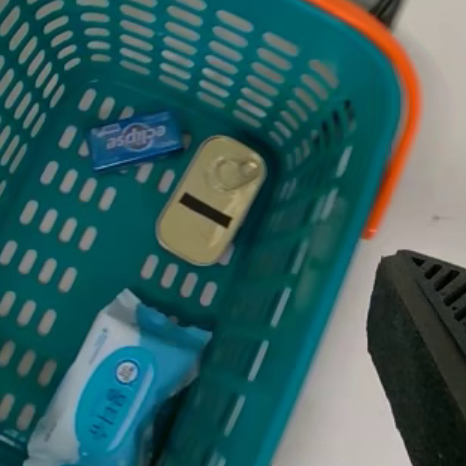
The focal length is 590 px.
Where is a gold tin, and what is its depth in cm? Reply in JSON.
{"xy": [214, 200], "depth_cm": 45.4}
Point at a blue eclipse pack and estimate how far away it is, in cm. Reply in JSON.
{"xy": [133, 141], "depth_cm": 48.2}
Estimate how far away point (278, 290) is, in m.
0.356
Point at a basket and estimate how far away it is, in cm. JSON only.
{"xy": [297, 383], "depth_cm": 28.0}
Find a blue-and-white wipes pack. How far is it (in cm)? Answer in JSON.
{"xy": [114, 407], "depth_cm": 40.9}
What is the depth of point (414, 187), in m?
0.371
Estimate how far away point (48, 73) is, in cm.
45.4
